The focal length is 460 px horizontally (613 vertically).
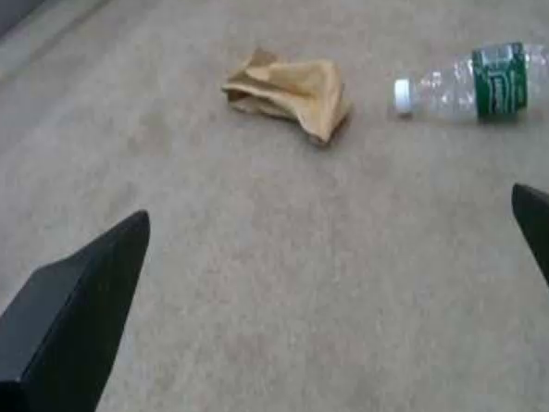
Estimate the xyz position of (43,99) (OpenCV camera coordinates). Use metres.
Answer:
(-0.382, -0.134, 0.765)

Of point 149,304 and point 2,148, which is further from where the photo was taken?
point 2,148

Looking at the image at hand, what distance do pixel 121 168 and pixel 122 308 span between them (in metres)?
0.512

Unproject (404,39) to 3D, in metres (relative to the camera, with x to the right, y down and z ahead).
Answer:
(0.201, -0.194, 0.686)

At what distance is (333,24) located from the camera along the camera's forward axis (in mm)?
758

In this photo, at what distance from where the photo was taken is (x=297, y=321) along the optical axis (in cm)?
39.8

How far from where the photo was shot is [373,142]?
0.535m

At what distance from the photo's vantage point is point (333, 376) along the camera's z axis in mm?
360

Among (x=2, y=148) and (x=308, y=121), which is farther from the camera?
(x=2, y=148)

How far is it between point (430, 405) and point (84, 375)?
29.2 cm

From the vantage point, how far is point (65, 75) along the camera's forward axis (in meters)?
0.817

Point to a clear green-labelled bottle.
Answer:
[481,82]

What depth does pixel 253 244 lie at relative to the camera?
1.527ft

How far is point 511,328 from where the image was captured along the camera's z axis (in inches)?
13.97

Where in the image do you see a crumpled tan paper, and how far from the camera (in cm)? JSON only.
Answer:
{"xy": [288, 93], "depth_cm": 57.2}

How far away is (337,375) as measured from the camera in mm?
360

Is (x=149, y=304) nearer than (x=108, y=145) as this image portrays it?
Yes

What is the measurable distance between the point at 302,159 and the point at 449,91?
0.185 meters

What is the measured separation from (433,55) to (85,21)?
73.2 cm
